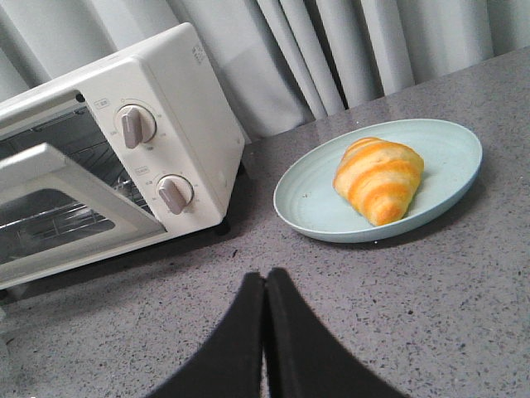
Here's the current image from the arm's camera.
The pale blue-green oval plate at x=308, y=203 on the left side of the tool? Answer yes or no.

No.

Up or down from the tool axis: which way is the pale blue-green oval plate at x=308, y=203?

down

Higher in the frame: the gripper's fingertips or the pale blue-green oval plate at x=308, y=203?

The pale blue-green oval plate at x=308, y=203.

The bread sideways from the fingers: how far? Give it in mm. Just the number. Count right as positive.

+98

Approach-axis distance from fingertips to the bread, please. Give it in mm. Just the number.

236

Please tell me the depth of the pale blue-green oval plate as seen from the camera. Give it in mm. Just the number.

433

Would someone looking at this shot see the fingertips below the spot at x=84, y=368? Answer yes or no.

No.

